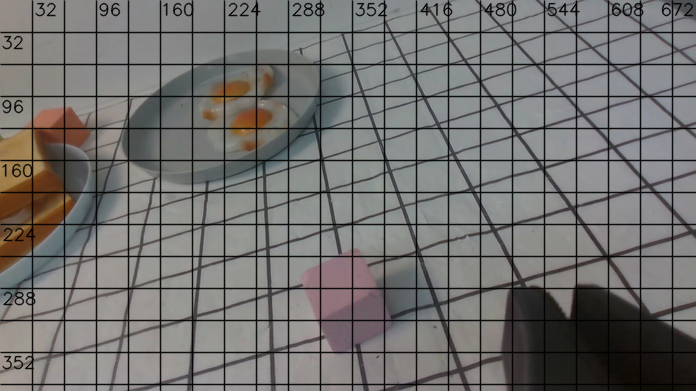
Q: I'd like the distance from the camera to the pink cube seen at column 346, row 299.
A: Approx. 24.4 cm.
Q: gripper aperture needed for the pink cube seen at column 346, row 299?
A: Approx. 3.4 cm.
